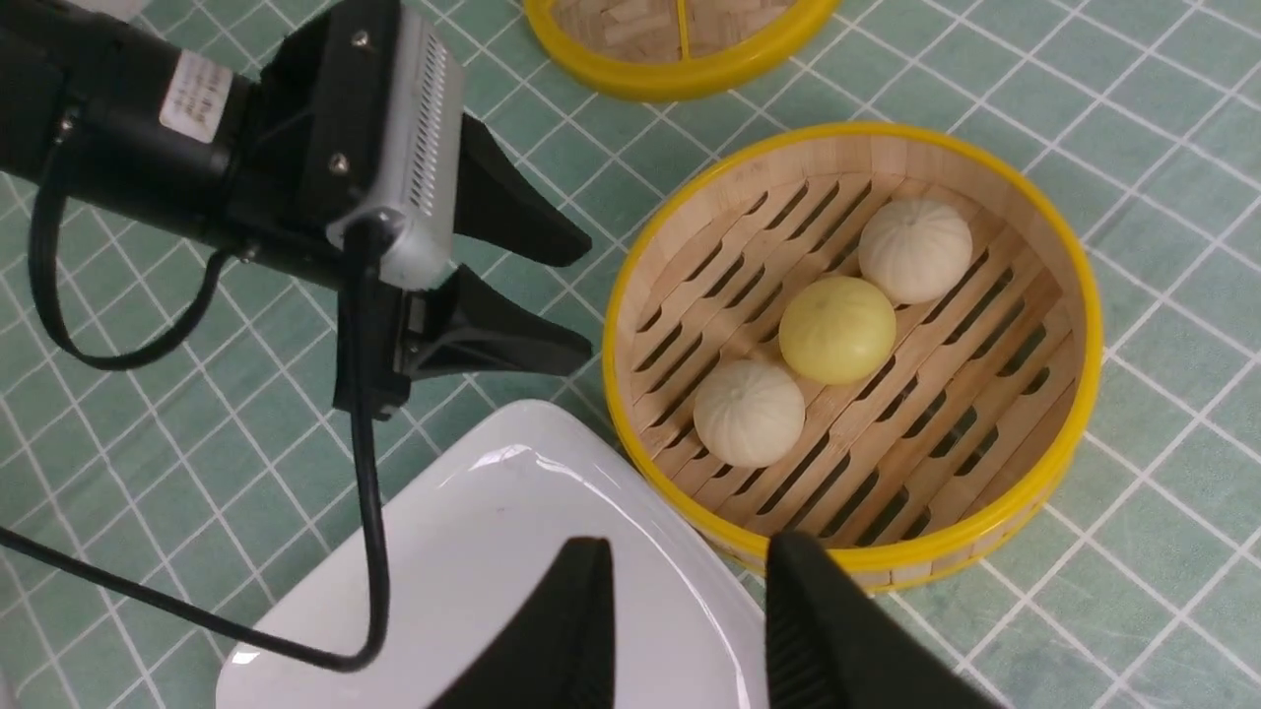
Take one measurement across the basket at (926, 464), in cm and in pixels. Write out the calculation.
Actual size ~ 21.9 cm
Edges: (608, 309), (1096, 394)
Apparent size = sqrt((1096 - 608)**2 + (394 - 309)**2) = 495 px
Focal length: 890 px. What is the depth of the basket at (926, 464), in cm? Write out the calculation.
Depth = focal length * actual size / apparent size = 890 * 21.9 / 495 = 39.4 cm
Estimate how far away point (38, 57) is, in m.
0.24
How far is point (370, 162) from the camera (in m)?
0.24
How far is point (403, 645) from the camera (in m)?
0.46
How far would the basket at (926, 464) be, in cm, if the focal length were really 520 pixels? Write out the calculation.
Depth = focal length * actual size / apparent size = 520 * 21.9 / 495 = 23.0 cm
